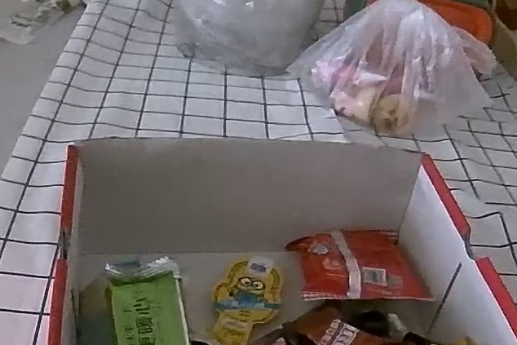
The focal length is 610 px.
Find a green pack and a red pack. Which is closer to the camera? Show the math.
Green pack: at (149, 339), depth ≈ 35.5 cm
Red pack: at (355, 266), depth ≈ 45.0 cm
Comparison: 35.5 < 45.0
Answer: green pack
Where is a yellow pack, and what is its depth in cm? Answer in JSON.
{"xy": [245, 298], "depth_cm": 46.0}
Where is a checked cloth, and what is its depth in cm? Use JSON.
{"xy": [254, 86], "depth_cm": 74.4}
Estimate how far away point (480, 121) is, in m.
0.761
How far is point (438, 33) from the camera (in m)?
0.630
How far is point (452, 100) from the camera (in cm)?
66.8
